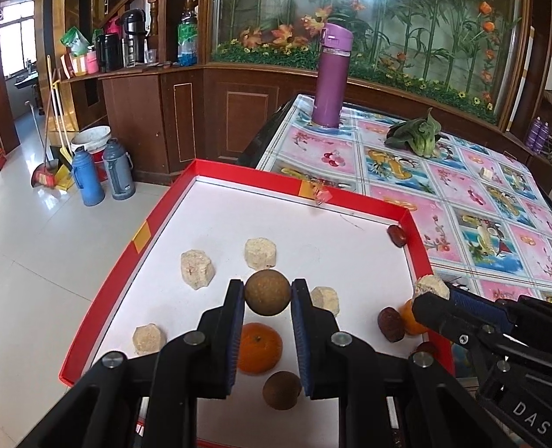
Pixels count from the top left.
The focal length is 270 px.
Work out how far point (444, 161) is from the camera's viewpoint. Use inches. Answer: About 20 in.
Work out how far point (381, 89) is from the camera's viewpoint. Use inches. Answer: About 46 in.
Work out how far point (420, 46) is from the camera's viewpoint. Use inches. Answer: About 42 in.
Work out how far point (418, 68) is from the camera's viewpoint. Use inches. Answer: About 45 in.
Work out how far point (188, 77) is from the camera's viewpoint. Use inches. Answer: About 48 in.
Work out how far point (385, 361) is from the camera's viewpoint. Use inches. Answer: About 3 in.
